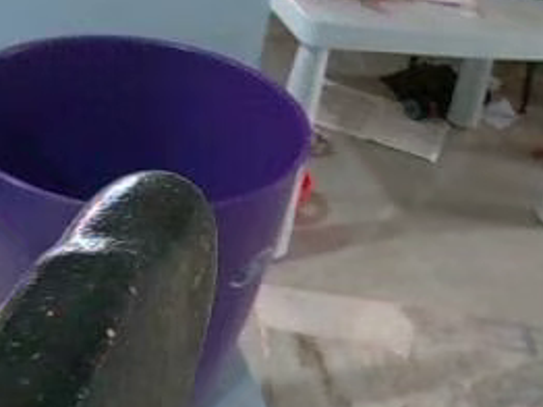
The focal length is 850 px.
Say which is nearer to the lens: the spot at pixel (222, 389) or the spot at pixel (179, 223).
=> the spot at pixel (179, 223)
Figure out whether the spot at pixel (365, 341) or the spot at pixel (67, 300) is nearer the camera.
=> the spot at pixel (67, 300)
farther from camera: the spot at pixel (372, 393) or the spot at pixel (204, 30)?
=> the spot at pixel (372, 393)
